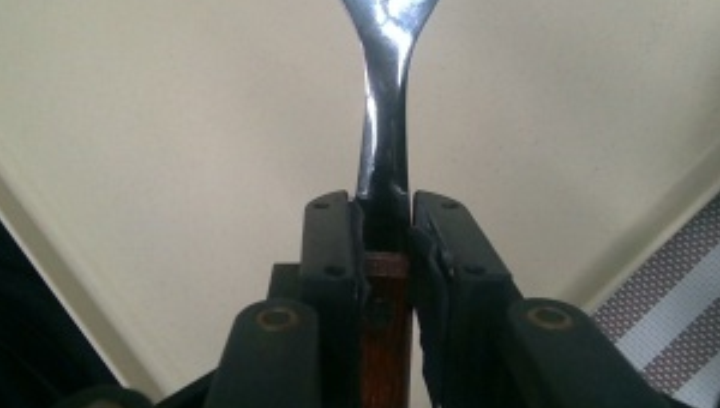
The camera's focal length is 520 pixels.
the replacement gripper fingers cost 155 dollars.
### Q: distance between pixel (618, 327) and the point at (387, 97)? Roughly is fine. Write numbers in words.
fourteen centimetres

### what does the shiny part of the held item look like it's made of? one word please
metal

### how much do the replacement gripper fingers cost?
155 dollars

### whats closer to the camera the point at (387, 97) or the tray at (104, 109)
the point at (387, 97)

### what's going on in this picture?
a black gripper is holding a shiny utensil with a reddish-brown handle over a cream tray-like surface, with some striped material off to the right.

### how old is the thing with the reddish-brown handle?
i can't tell how old it is from a photo.

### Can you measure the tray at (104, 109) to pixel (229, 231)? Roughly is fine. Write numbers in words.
nine centimetres

